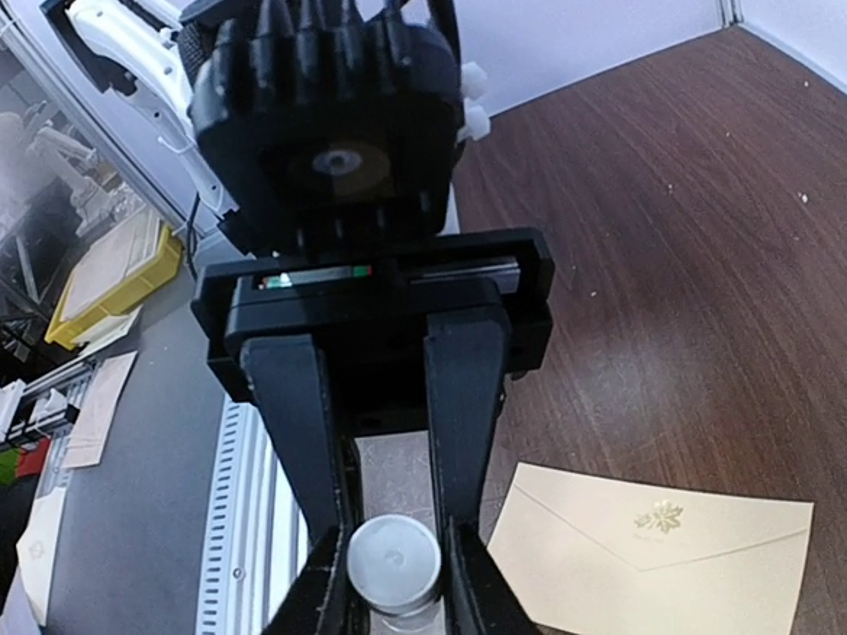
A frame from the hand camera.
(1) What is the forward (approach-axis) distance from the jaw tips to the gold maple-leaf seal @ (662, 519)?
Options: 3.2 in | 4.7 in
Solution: 4.7 in
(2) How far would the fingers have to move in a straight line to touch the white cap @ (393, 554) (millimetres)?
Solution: 13 mm
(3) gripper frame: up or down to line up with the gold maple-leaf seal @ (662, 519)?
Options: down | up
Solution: down
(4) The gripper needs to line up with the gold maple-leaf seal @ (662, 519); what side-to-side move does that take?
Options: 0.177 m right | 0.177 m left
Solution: 0.177 m right
